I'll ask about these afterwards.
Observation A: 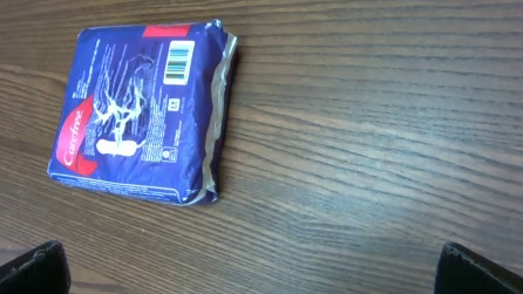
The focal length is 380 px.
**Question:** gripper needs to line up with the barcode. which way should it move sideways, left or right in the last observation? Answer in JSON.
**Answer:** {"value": "left"}

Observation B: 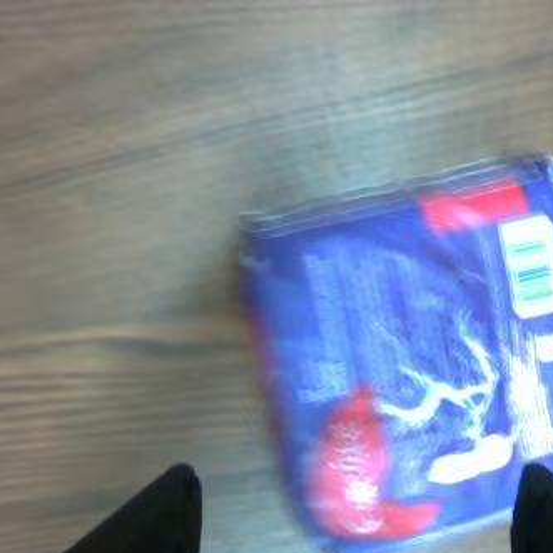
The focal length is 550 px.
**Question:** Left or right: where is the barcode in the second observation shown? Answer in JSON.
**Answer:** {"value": "right"}

